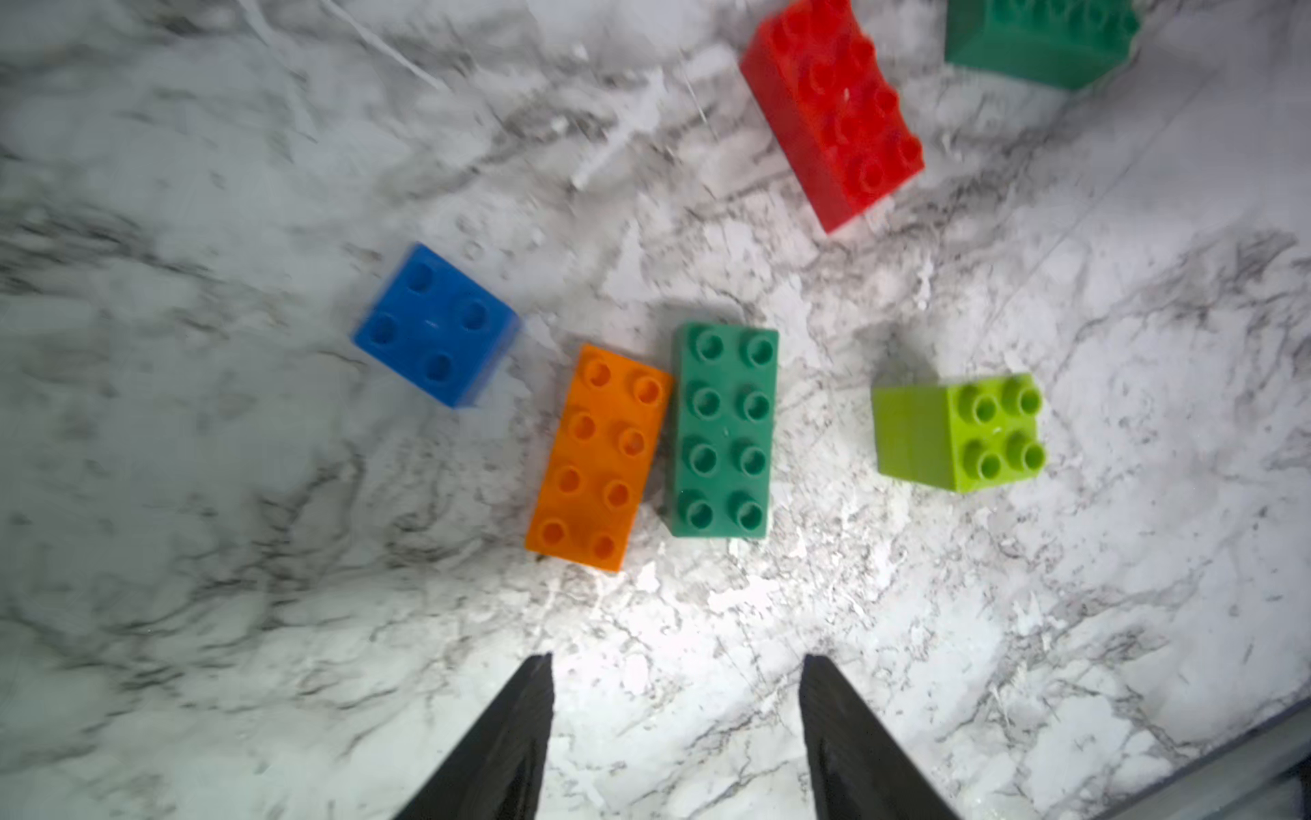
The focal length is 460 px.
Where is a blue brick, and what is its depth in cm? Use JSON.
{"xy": [439, 329], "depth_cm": 12.3}
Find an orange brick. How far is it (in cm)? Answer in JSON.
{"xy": [608, 434], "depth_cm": 14.2}
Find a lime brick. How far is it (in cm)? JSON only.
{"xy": [953, 434], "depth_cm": 13.7}
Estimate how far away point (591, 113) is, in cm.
14.5
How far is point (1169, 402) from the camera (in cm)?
20.0
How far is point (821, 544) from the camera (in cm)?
16.9
